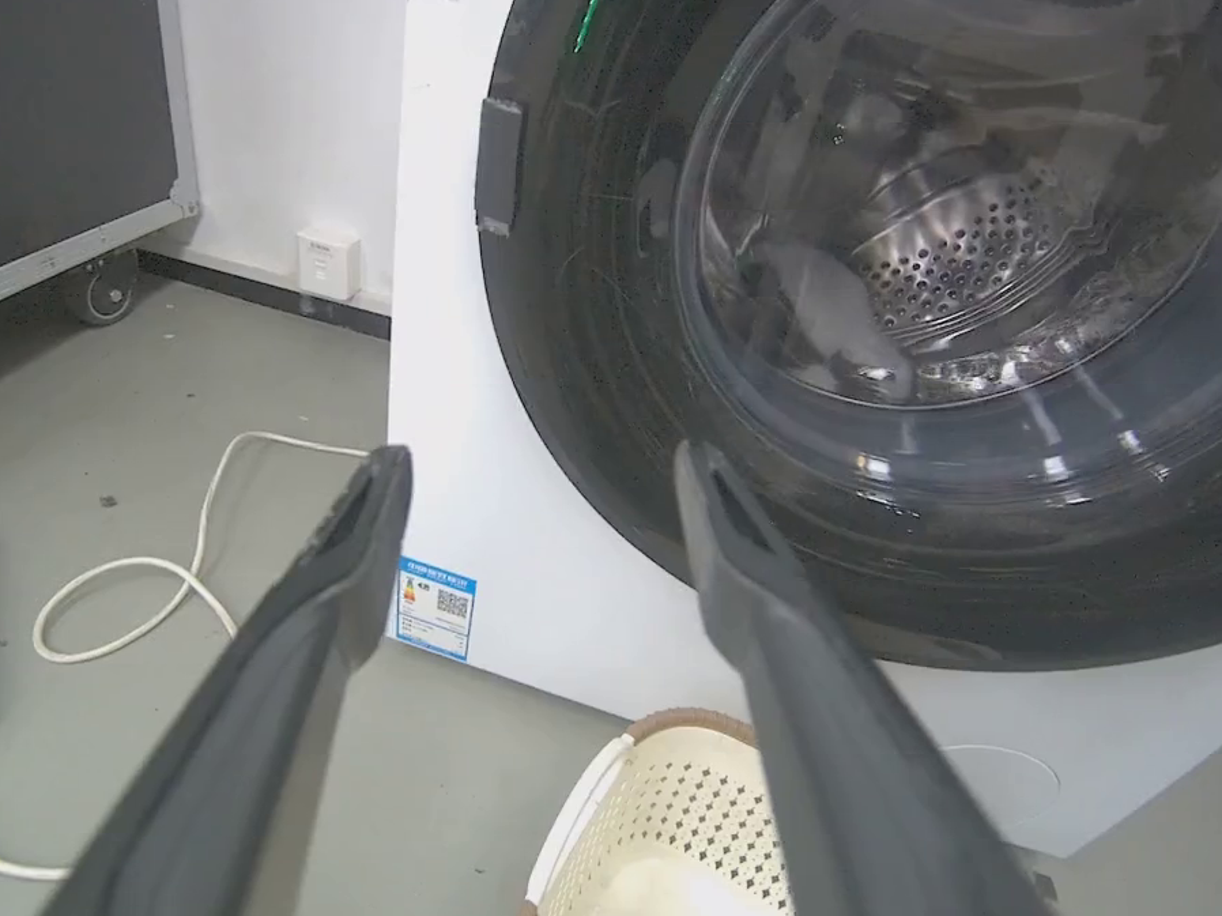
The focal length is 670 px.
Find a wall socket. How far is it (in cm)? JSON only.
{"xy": [329, 249], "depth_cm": 104.2}
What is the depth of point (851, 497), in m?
0.376
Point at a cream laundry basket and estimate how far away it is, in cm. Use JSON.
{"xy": [662, 858], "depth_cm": 50.3}
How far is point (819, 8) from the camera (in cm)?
29.2
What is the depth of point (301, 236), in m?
1.049
